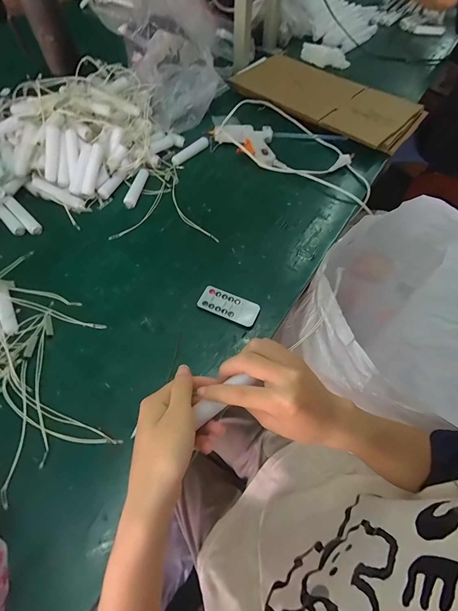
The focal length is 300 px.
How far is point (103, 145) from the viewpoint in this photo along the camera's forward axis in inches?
20.99

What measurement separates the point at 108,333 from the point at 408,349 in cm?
55.1

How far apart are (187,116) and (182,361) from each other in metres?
0.568

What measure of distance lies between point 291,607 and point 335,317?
31.9 centimetres

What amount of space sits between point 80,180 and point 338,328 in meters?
0.482

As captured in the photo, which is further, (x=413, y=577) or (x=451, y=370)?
(x=451, y=370)

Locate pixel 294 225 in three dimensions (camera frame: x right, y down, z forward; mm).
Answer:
(112, -138, 517)

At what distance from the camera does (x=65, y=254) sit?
18.75 inches

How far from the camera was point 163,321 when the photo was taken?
1.365 feet

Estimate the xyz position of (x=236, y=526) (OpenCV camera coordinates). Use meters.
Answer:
(0.012, 0.376, 0.514)

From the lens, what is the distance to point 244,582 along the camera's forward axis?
44.9 centimetres

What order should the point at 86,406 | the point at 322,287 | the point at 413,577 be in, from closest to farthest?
the point at 413,577
the point at 86,406
the point at 322,287

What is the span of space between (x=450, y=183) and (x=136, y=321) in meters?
1.388

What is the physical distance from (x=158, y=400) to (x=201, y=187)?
16.62 inches

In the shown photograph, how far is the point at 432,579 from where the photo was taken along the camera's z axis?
0.206 m

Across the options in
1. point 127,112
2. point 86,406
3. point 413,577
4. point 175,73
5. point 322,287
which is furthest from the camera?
point 175,73

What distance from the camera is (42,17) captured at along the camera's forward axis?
0.704 metres

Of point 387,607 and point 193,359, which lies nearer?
point 387,607

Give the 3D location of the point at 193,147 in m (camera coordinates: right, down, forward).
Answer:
(-0.070, -0.316, 0.603)

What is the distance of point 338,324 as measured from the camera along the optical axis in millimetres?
417

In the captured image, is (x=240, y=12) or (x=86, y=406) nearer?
(x=86, y=406)

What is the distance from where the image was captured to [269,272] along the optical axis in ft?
1.496

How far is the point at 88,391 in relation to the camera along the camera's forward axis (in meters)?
0.368
